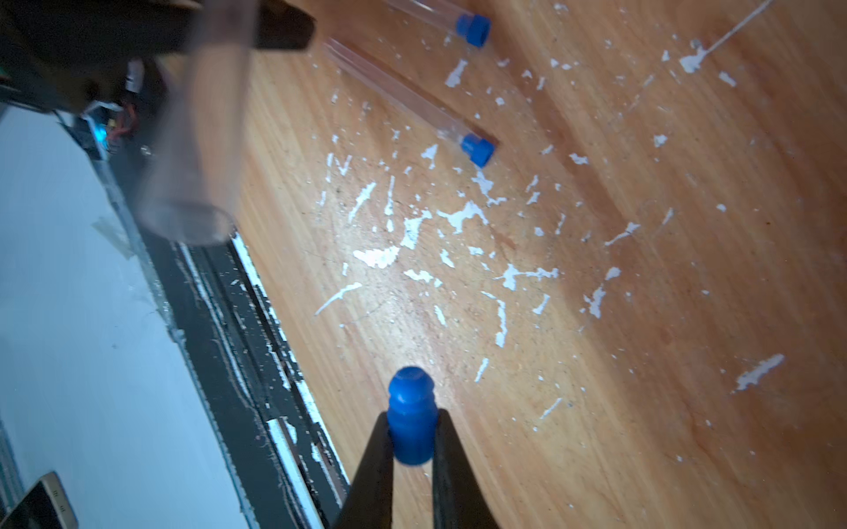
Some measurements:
Find the true width of the blue stopper. Answer: 1.5 cm
depth from camera for the blue stopper Answer: 8.4 cm
